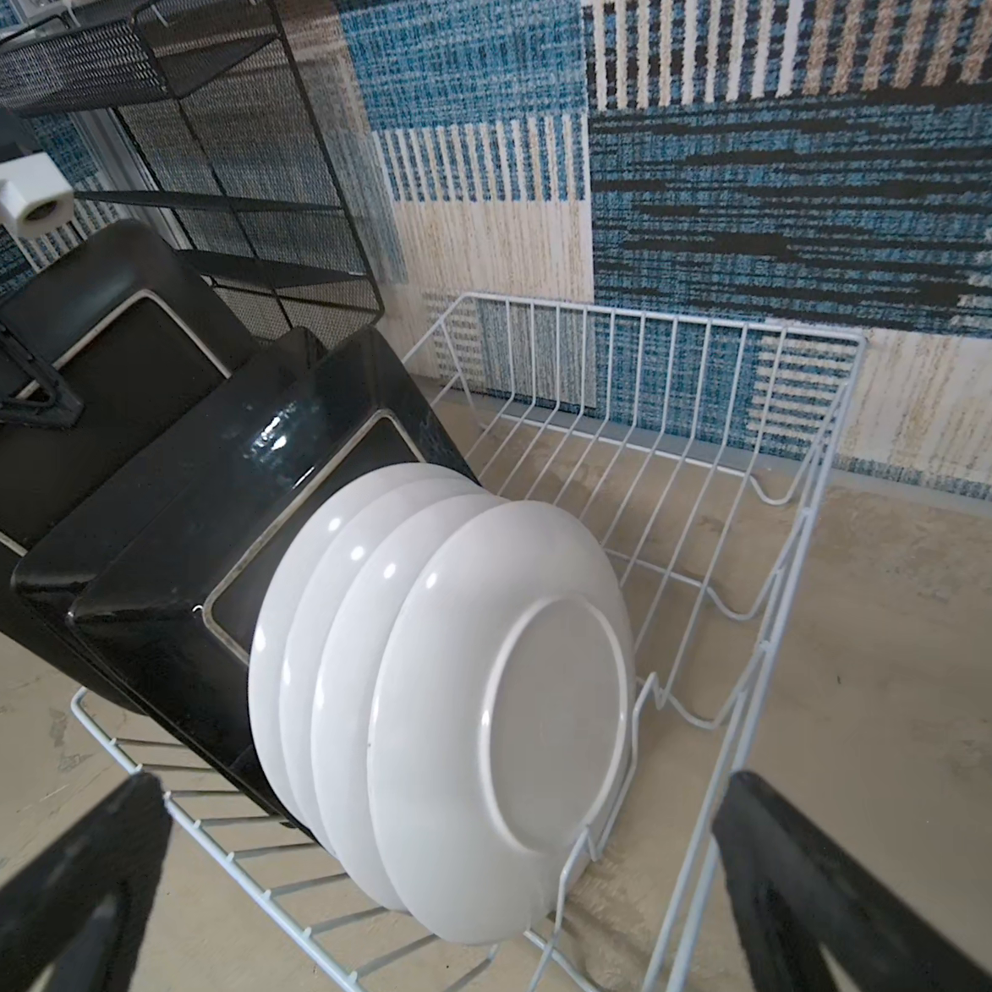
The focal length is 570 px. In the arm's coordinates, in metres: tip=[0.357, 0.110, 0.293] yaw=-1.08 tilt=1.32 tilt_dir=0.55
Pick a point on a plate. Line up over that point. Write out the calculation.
Plate: pixel (500, 689)
Spot straight below the gripper: below the picture
Gap right in the picture ≈ -0.001 m
Gap up in the picture ≈ 0.094 m
Picture right, in the arm's axes = (cos(yaw), sin(yaw)) = (cos(-1.08), sin(-1.08)) = (0.471, -0.882)
Picture up, in the arm's axes = (-sin(yaw), cos(yaw)) = (0.882, 0.471)
Move = gap right × picture right + gap up × picture up = -0.001 × (0.471, -0.882) + 0.094 × (0.882, 0.471) = (0.082, 0.045) m
New position = tip + move = (0.357, 0.110) + (0.082, 0.045) = (0.439, 0.155) m
Distance to move = √(0.082² + 0.045²) = 0.094 m
Lined up already (within 0.02 m)? 0.094 ≥ 0.02, so no
